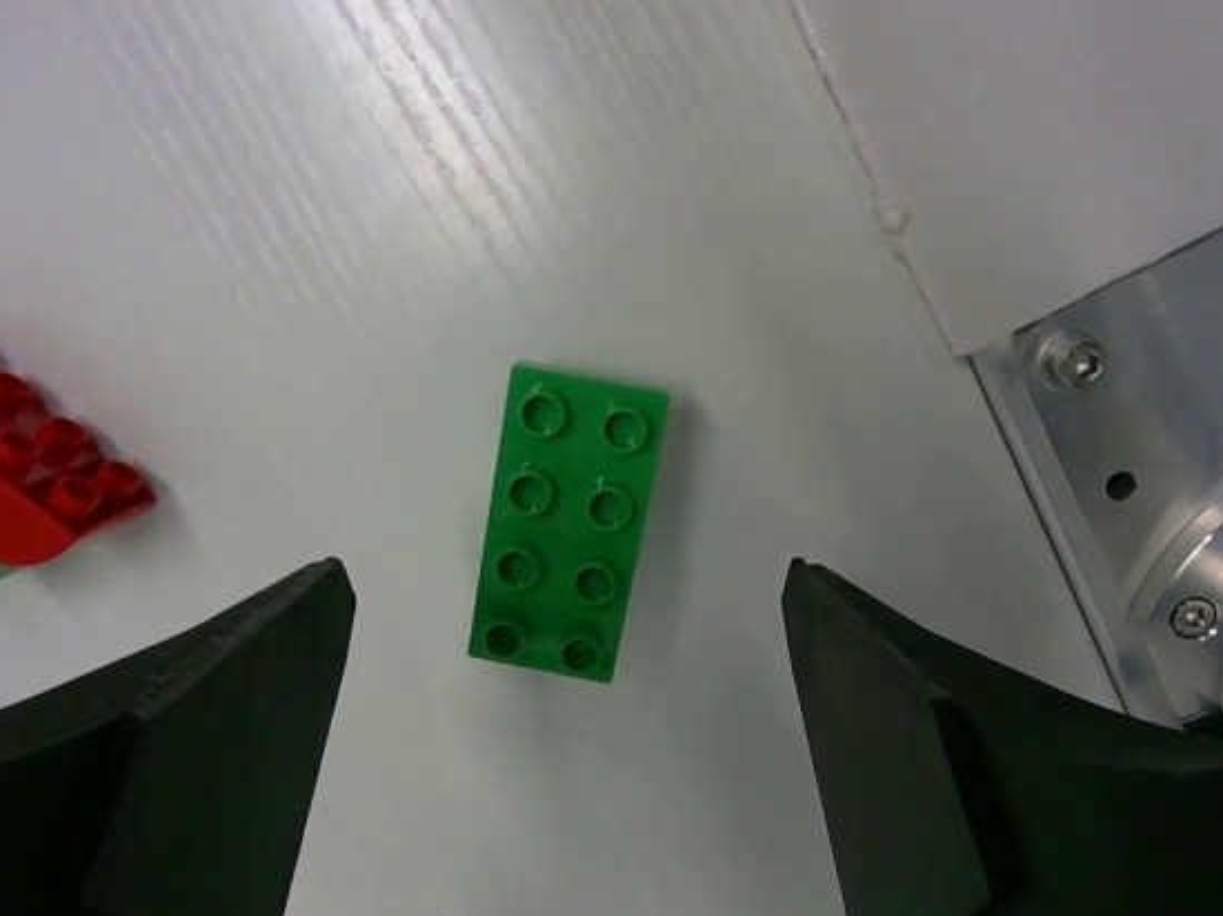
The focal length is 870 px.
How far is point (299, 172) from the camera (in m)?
0.187
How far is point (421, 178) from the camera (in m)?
0.186
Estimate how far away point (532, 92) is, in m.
0.180
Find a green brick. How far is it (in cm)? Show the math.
Position in the image: (579, 452)
Opposite edges: (533, 668), (592, 379)
Size in pixels = √((592 − 533)² + (668 − 379)²) = 295 px
True size ≈ 6.2 cm
Distance = focal length × true size / size in pixels = 870 × 6.2 / 295 = 18.3 cm
